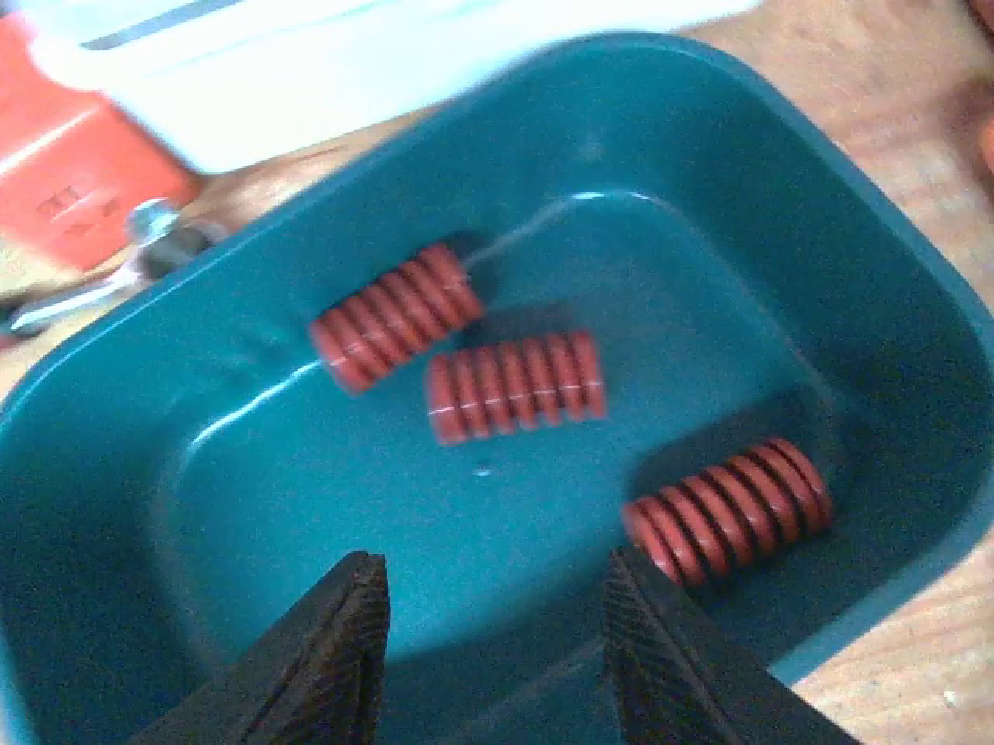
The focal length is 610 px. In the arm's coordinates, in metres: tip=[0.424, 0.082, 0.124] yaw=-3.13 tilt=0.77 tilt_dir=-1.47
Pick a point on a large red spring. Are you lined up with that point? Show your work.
Large red spring: pixel (705, 526)
Where the gripper would land if it went straight down: (532, 567)
Error right in the picture ≈ 0.049 m
Error up in the picture ≈ 0.011 m
Picture right, in the arm's axes = (cos(yaw), sin(yaw)) = (cos(-3.13), sin(-3.13)) = (-1.000, -0.012)
Picture up, in the arm's axes = (-sin(yaw), cos(yaw)) = (0.012, -1.000)
Move = error right × picture right + error up × picture up = 0.049 × (-1.000, -0.012) + 0.011 × (0.012, -1.000) = (-0.049, -0.012) m
Goal = tip + move = (0.424, 0.082) + (-0.049, -0.012) = (0.375, 0.070) m
Length of the move = √((-0.049)² + (-0.012)²) = 0.050 m
Lined up (within 0.02 m)? 0.050 ≥ 0.02, so no
